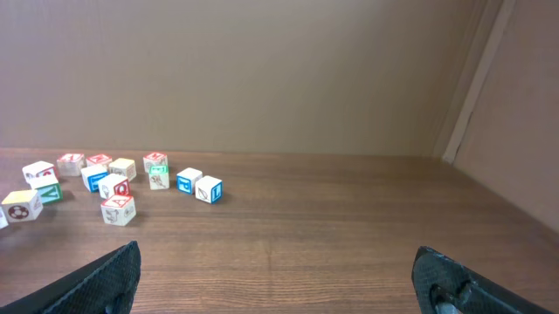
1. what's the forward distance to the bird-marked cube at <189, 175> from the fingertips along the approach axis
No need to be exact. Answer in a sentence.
Measured along the approach axis, the fingertips are short of the bird-marked cube at <189, 175> by 0.34 m.
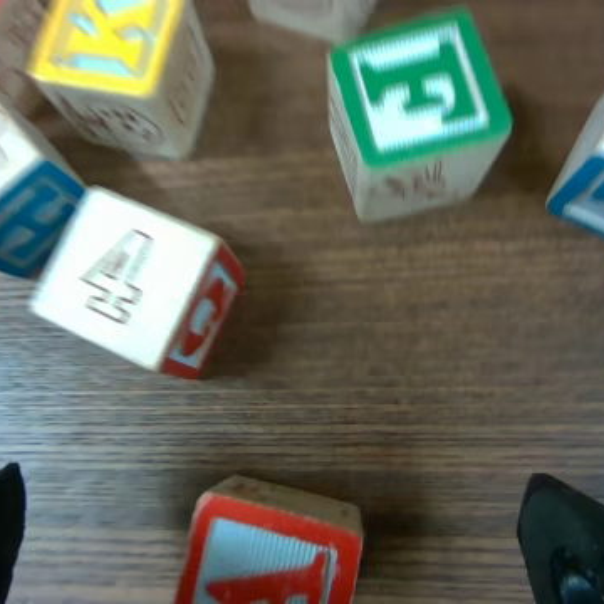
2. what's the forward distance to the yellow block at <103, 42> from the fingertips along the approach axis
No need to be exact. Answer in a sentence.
Measured along the approach axis, the fingertips are short of the yellow block at <103, 42> by 0.06 m.
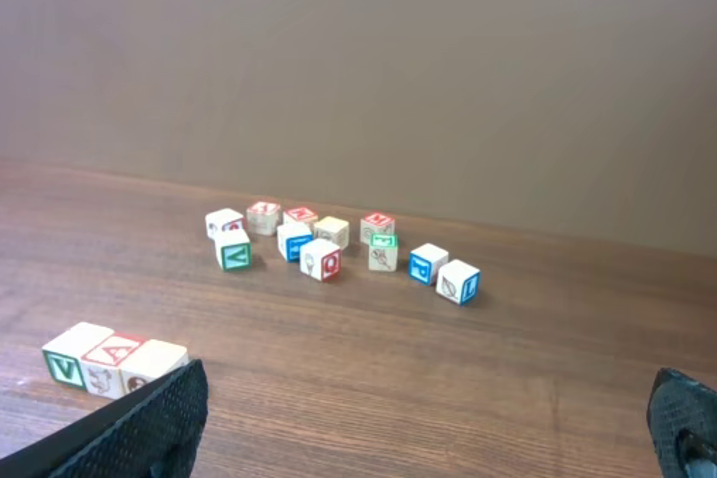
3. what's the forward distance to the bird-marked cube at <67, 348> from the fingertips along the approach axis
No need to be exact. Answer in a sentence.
Measured along the approach axis, the fingertips are short of the bird-marked cube at <67, 348> by 0.17 m.
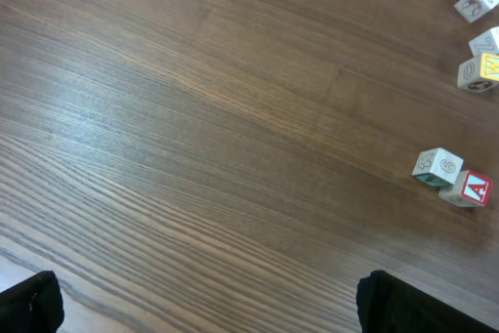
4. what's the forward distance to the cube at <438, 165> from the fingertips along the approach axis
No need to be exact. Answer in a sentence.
Measured along the approach axis, the fingertips are short of the cube at <438, 165> by 0.23 m.
